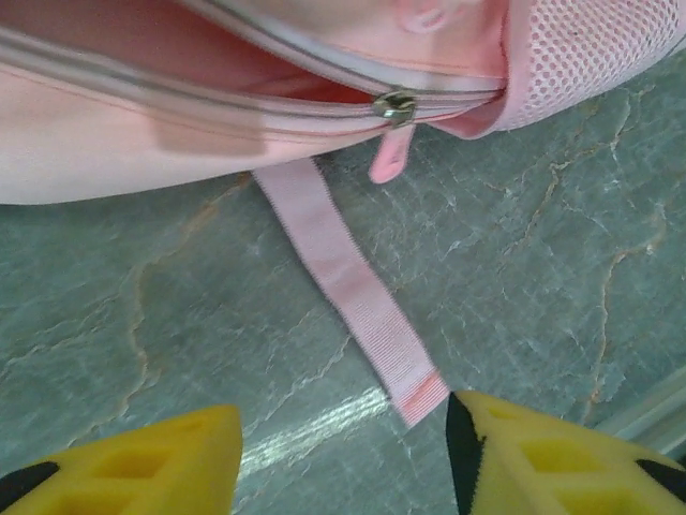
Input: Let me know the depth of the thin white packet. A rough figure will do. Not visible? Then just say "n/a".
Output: n/a
Input: Locate the metal slider with one point. Not visible? Then just say "n/a".
Output: (x=394, y=104)
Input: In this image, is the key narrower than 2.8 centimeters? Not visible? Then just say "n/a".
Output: n/a
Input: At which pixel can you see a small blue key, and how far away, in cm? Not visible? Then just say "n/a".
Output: n/a
